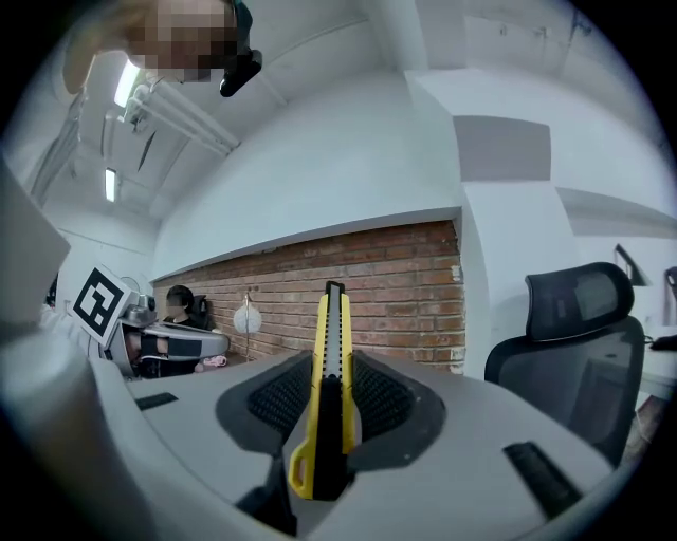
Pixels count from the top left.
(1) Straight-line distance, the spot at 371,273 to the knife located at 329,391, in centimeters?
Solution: 59.8
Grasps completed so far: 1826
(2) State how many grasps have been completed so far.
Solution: 1826 grasps
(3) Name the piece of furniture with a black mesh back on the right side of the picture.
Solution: It is an office chair with a headrest.
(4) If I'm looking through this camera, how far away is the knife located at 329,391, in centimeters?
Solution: 9.5
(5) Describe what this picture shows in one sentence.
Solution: A fisheye view of a gripper holding a yellow and black utility knife over a grey table, with a brick wall and an office chair behind it.
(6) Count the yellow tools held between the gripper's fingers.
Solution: Just one.
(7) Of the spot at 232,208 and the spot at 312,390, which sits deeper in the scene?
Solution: spot at 232,208
